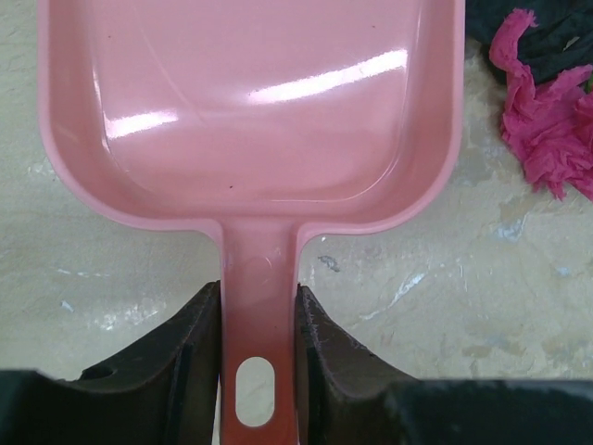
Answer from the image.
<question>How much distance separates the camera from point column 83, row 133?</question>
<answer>It's 13.8 centimetres away.</answer>
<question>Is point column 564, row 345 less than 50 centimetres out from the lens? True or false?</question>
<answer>True</answer>
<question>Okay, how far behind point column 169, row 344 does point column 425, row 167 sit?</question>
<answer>The gap is 5.9 centimetres.</answer>
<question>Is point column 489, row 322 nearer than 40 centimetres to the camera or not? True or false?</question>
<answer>True</answer>
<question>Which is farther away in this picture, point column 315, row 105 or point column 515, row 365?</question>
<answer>Farther: point column 515, row 365</answer>
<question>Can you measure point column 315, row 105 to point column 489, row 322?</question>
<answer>Close to 18.3 centimetres.</answer>
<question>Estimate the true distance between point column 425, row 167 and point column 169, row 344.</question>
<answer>Around 10.6 centimetres, point to point.</answer>
